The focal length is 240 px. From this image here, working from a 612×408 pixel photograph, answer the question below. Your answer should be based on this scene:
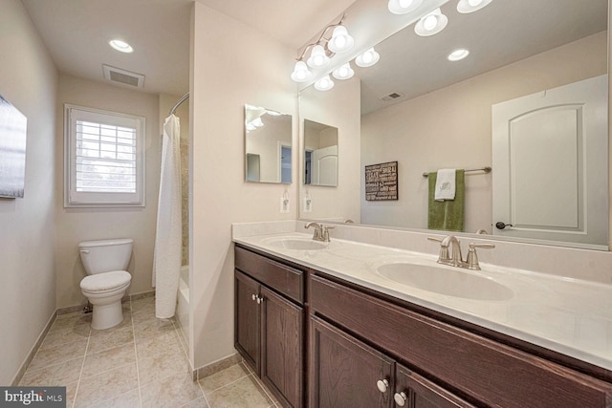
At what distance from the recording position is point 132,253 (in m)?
2.68

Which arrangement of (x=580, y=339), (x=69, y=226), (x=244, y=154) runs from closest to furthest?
(x=580, y=339) < (x=244, y=154) < (x=69, y=226)

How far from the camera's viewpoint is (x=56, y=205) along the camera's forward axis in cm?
233

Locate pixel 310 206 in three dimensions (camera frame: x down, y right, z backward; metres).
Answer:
(0.02, 0.03, -1.93)

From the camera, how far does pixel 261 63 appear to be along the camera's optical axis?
1.82 metres

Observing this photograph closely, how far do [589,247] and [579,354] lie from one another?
61 cm

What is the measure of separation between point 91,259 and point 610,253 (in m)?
3.41

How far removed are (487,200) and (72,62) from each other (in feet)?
10.9

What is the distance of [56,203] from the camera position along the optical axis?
2328 millimetres

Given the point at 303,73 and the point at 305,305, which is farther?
the point at 303,73

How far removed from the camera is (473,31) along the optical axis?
1.09 metres

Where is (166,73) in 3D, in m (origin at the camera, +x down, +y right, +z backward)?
(-1.27, -1.35, -2.34)

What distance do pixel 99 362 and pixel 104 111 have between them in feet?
7.68

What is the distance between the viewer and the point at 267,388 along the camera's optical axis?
4.55 feet

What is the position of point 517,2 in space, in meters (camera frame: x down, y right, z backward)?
(-0.80, 0.84, -0.96)

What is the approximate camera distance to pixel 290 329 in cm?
115

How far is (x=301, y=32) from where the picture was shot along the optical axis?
1.82m

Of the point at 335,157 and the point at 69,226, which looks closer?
the point at 335,157

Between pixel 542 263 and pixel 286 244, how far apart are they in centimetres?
128

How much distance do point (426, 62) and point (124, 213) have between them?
3070mm

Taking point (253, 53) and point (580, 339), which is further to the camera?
point (253, 53)

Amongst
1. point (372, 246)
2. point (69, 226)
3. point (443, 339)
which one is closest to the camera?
point (443, 339)

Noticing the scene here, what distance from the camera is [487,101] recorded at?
3.43 feet
